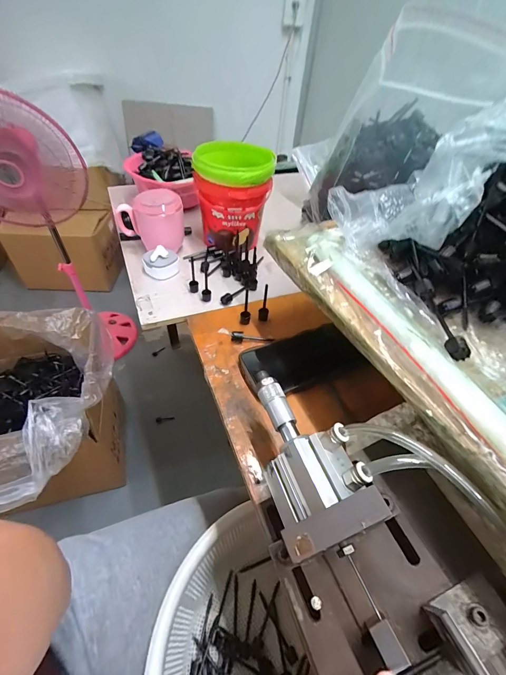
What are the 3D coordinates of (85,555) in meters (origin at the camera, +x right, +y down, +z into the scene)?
(-0.206, 0.268, 0.377)

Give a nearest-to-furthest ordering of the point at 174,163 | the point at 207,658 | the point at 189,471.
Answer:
the point at 207,658 → the point at 174,163 → the point at 189,471

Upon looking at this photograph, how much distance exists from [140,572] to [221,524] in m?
0.112

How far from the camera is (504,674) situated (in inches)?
7.54

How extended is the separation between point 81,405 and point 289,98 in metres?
1.584

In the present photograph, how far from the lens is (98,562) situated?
37.0 centimetres

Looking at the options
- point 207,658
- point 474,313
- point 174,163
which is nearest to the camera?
point 474,313

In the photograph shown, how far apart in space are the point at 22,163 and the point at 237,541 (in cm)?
104.1

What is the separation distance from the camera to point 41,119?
711 millimetres

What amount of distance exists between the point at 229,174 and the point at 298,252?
213mm

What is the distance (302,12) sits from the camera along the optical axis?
48.65 inches

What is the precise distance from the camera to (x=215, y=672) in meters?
0.406

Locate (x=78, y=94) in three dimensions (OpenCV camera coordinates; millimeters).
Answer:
(-716, -997, 1258)

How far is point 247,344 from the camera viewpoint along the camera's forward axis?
422 millimetres

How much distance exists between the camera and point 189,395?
1143mm

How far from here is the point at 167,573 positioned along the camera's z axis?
39.5 cm

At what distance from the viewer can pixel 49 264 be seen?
4.593 ft

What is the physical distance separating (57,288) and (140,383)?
0.716 meters

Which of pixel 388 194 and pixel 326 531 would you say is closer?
pixel 326 531

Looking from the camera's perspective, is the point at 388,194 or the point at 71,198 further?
the point at 71,198

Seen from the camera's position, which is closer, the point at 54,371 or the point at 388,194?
the point at 388,194

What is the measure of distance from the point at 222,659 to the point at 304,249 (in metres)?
0.549

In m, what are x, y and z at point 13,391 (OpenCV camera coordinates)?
(-0.624, 0.140, 0.802)
